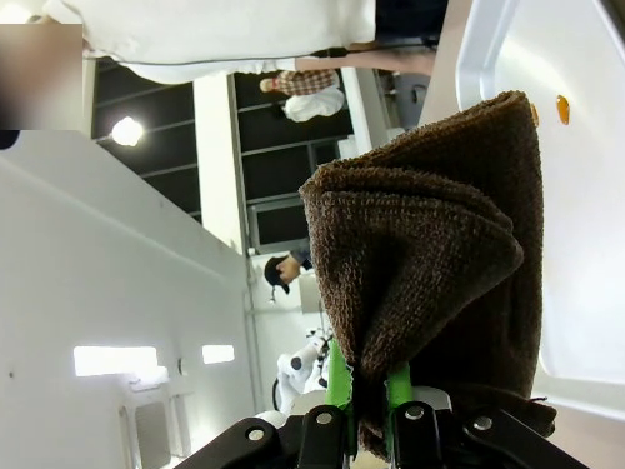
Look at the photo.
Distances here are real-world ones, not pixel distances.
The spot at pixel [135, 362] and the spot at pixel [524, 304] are 3160 millimetres apart.
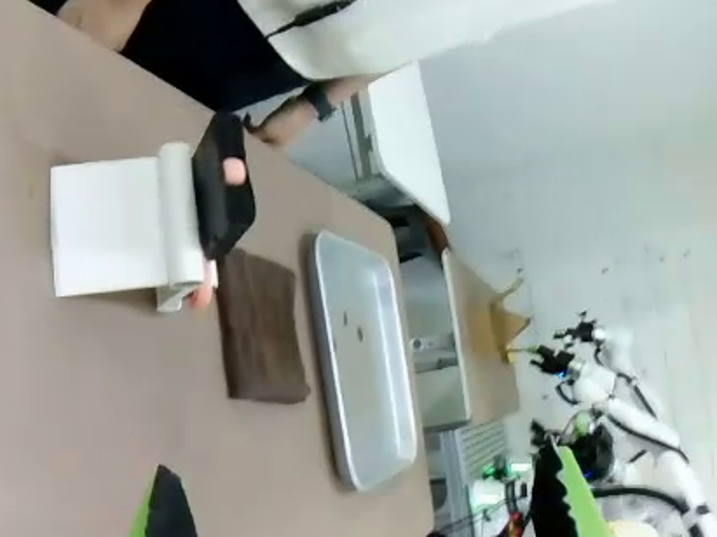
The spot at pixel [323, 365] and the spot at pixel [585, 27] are 2552 millimetres apart.
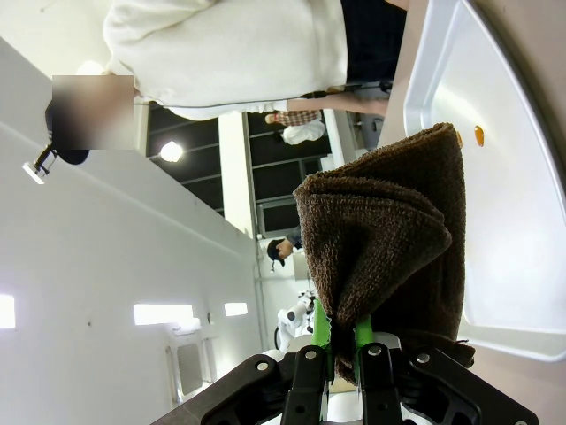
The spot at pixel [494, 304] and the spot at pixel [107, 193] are 2536 millimetres apart.
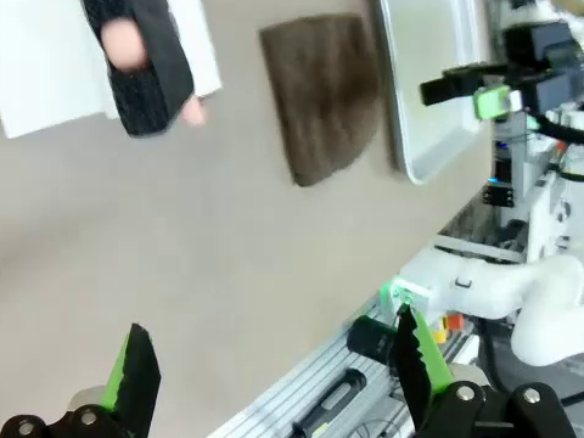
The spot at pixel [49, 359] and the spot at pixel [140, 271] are 104 millimetres apart.
